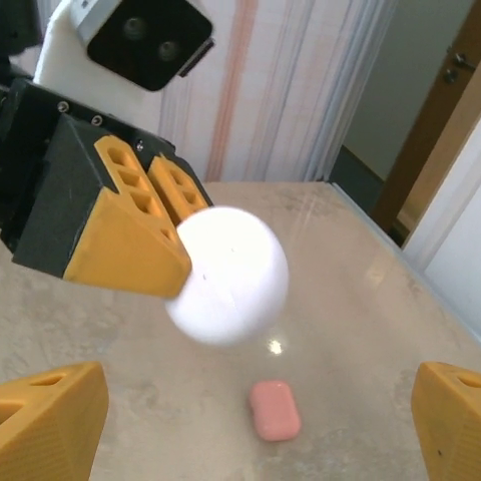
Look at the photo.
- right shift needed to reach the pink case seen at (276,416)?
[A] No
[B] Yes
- [B] Yes
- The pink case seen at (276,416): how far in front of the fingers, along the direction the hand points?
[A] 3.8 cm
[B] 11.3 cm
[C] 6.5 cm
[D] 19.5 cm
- [D] 19.5 cm
